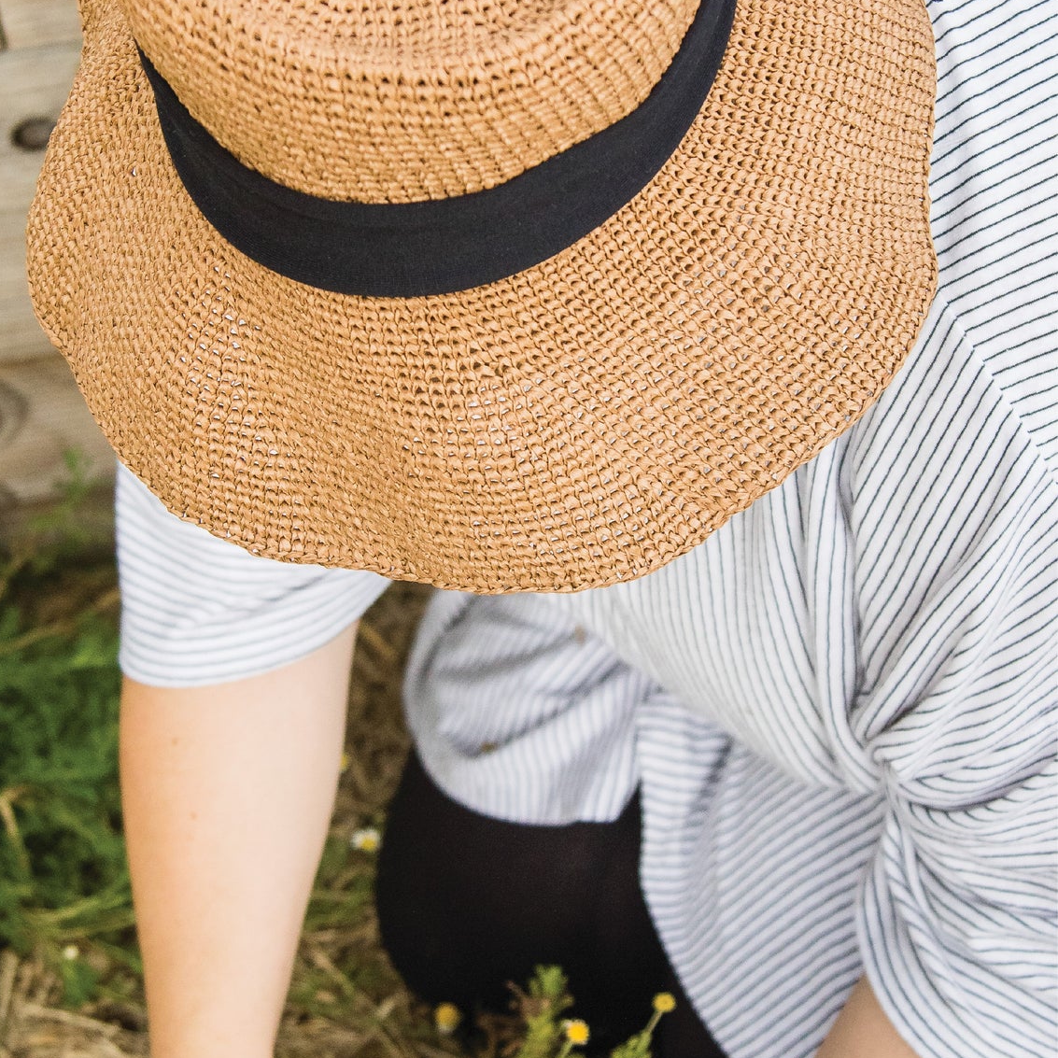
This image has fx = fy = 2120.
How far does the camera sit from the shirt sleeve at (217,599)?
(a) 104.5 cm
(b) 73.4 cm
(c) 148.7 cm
(a)

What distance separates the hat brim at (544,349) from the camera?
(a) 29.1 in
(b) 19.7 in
(a)

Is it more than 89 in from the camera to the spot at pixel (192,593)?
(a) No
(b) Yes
(a)

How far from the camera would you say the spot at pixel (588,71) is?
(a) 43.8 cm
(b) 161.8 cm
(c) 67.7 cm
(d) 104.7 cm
(c)

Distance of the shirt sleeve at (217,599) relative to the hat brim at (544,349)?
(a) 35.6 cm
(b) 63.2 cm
(a)

